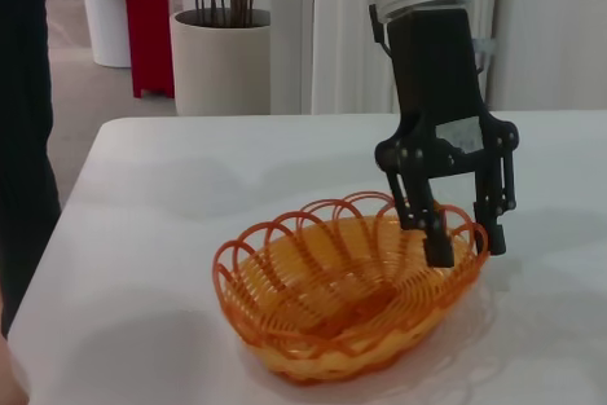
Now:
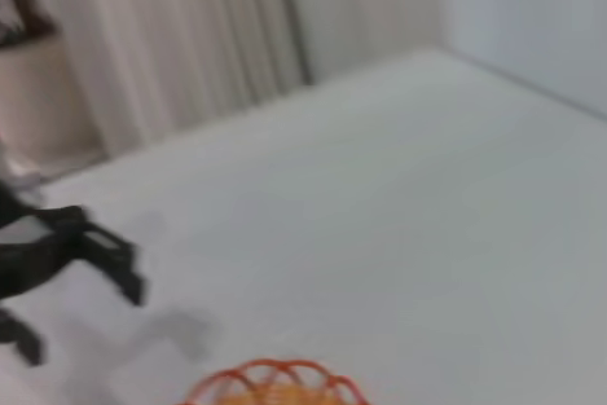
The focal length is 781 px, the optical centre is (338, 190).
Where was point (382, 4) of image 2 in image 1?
[595, 78]
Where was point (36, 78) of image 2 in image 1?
[228, 63]
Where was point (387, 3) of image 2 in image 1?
[602, 78]
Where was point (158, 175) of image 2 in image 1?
[352, 135]
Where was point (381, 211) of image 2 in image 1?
[587, 228]
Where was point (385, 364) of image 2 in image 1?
[574, 362]
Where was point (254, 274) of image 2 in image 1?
hidden
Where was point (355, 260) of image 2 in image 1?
[551, 261]
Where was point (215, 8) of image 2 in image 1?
hidden
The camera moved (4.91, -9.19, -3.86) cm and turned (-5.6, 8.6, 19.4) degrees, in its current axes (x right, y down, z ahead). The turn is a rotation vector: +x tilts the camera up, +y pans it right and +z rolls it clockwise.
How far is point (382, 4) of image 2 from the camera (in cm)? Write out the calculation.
In image 1: (595, 78)
Lens distortion: small
With the camera's turn undone = (595, 78) rotated by (5.6, -8.6, -19.4) degrees = (414, -54)
Shift in y = -54 − 4 = -58 px
Pixels from centre = -54 − 190 = -244 px
Depth = (focal length × move down − pixels from centre × move ahead) ÷ shift = (781 × (-9.19) − (-244) × (-3.86)) ÷ (-58) = (-7177.39 − 941.84) ÷ (-58) = -8119.23 ÷ (-58) = 140.0 cm
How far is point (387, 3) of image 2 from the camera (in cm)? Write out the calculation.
In image 1: (602, 78)
Lens distortion: small
With the camera's turn undone = (602, 78) rotated by (5.6, -8.6, -19.4) degrees = (420, -56)
Shift in y = -56 − 3 = -59 px
Pixels from centre = -56 − 190 = -246 px
Depth = (focal length × move down − pixels from centre × move ahead) ÷ shift = (781 × (-9.19) − (-246) × (-3.86)) ÷ (-59) = (-7177.39 − 949.56) ÷ (-59) = -8126.95 ÷ (-59) = 137.7 cm
